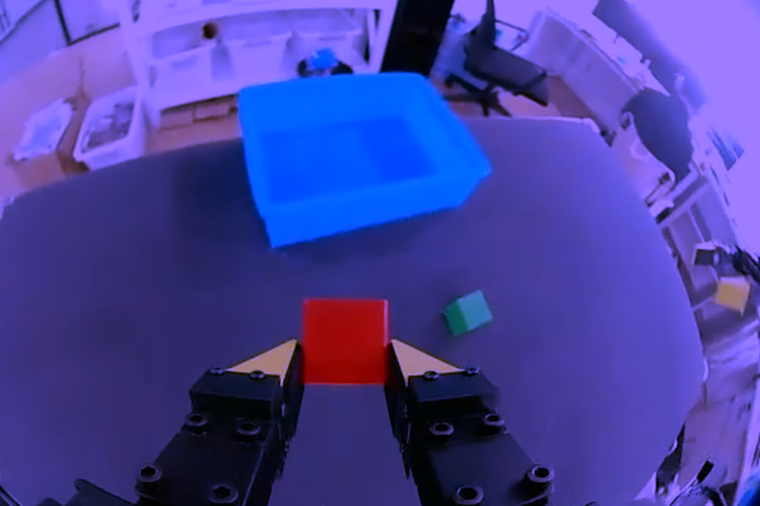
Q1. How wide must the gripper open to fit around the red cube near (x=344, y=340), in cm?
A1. I'd estimate 3.2cm.

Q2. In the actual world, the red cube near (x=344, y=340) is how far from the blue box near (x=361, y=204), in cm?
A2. I'd say 17.8cm.

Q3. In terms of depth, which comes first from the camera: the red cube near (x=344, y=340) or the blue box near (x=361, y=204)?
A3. It looks like the red cube is nearer.

